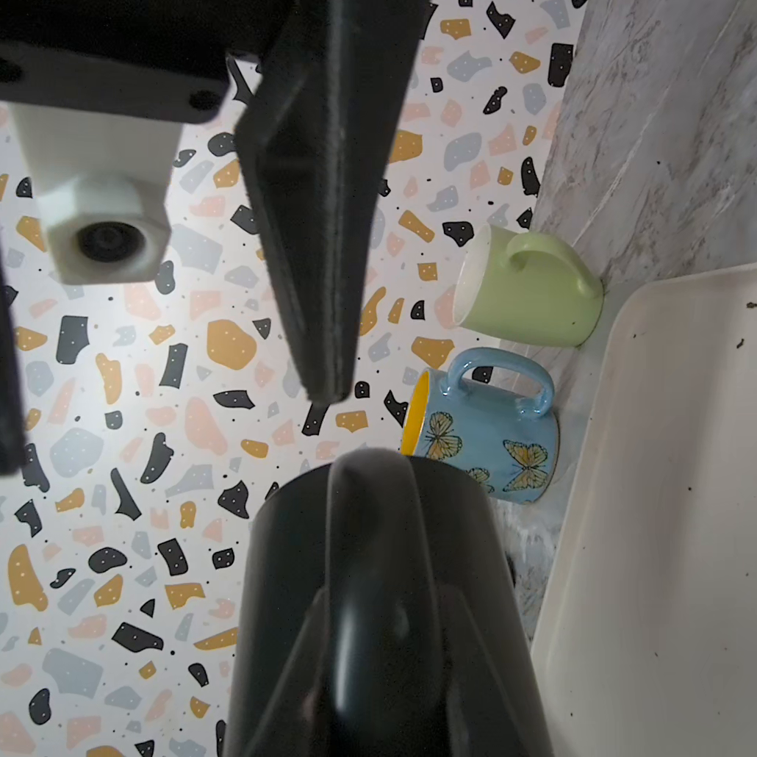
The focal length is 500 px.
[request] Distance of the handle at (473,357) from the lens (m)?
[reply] Its depth is about 0.377 m.
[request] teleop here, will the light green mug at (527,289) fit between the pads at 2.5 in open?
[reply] no
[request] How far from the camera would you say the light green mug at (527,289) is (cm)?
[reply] 37.6 cm from the camera.
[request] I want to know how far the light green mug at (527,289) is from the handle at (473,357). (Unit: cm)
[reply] approx 6.3 cm
